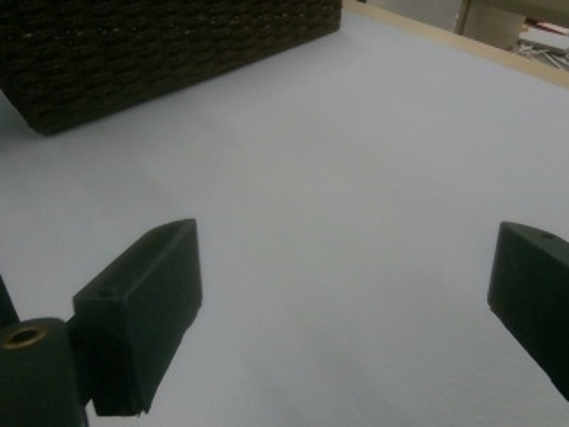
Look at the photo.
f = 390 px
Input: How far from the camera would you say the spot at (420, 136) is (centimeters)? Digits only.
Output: 33.5
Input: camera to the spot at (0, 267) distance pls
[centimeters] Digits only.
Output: 25.1
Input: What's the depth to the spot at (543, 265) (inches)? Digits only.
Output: 3.1
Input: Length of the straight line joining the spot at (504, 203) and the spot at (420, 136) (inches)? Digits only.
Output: 3.8
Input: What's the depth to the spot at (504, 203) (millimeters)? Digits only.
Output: 272
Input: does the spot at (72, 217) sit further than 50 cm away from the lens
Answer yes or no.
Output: no
